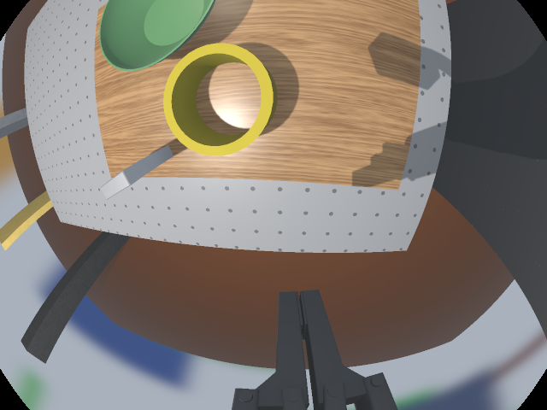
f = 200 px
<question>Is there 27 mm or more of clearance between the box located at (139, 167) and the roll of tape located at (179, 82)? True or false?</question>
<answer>true</answer>
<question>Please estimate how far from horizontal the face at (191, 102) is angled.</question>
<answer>~90 degrees</answer>
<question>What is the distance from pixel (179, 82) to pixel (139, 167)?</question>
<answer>~86 mm</answer>
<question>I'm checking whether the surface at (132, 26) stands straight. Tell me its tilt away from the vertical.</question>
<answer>~41 degrees</answer>
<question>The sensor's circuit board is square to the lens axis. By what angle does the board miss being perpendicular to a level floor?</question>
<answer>~59 degrees</answer>
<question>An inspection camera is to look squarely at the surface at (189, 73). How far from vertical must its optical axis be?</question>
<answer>~90 degrees</answer>
